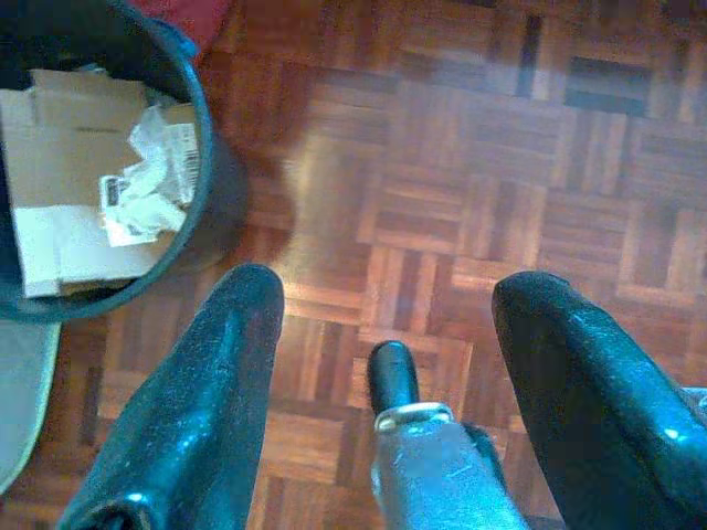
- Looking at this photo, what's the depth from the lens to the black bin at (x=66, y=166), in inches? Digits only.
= 20.6
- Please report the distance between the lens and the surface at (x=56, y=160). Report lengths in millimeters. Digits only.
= 516
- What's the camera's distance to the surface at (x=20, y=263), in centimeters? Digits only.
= 47.8
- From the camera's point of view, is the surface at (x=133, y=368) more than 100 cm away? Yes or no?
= No
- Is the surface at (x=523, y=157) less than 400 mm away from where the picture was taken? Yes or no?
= No
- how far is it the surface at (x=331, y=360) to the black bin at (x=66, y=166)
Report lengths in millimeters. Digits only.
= 426
